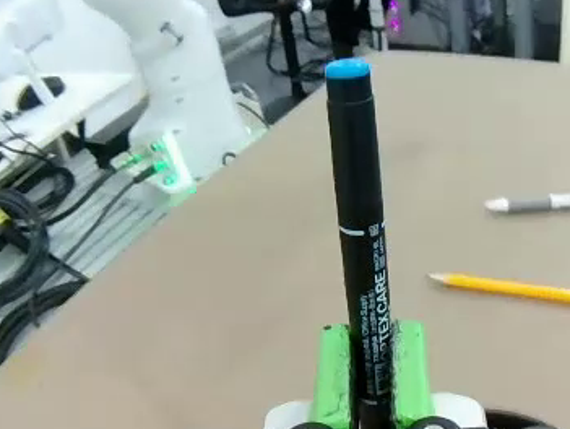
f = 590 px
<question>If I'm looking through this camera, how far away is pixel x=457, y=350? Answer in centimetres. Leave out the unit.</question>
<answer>33.3</answer>
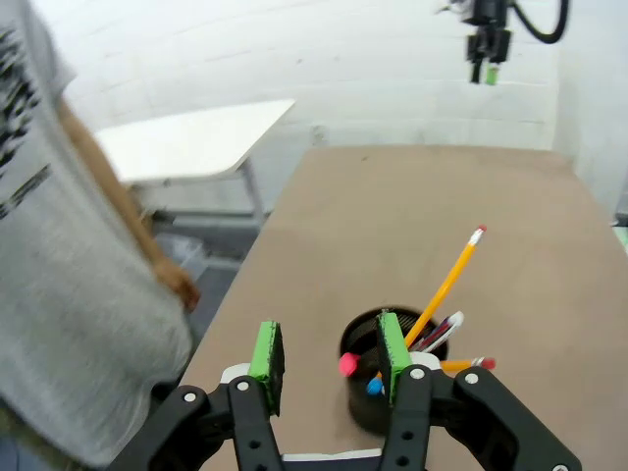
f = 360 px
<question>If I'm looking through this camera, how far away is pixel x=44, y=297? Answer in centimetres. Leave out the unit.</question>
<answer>31.5</answer>
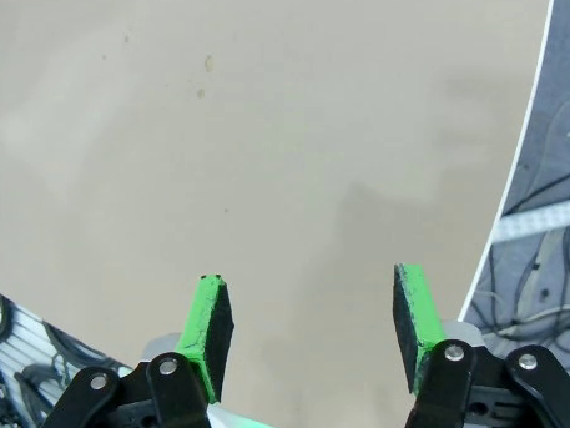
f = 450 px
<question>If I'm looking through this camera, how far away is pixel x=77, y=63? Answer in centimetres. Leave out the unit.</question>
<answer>34.7</answer>
